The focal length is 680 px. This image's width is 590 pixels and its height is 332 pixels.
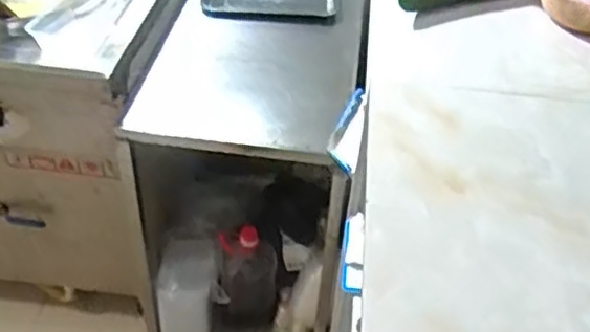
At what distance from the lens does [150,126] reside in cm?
115.6

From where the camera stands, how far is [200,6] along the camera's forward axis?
4.831ft

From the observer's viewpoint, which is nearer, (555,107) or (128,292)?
(555,107)

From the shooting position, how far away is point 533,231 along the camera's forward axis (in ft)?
2.176

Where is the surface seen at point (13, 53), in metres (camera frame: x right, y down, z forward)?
(-0.473, -0.188, 1.164)

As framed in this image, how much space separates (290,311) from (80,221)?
493 millimetres

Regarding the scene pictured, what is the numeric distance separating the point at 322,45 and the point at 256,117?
260 mm

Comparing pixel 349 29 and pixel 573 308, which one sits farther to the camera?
pixel 349 29

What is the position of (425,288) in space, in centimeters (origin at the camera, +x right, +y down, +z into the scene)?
(11.8, 11.1, 60.2)

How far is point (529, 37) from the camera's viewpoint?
0.952 metres

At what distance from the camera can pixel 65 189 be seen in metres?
1.316

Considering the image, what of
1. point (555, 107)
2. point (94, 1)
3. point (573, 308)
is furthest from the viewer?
point (94, 1)

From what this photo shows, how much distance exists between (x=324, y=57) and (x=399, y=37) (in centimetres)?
33.3

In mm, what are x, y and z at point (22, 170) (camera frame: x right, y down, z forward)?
(-517, 9, 1306)

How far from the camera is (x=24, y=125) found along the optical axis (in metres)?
1.235

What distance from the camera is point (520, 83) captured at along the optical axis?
0.860 metres

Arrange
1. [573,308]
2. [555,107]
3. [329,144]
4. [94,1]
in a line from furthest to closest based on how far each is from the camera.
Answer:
[94,1] → [329,144] → [555,107] → [573,308]

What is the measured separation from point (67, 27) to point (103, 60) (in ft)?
0.381

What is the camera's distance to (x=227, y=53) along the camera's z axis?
1.309 metres

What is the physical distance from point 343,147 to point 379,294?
21.85 inches

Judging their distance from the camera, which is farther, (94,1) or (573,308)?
(94,1)

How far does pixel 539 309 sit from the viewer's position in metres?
0.588

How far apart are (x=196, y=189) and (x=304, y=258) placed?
28.6cm
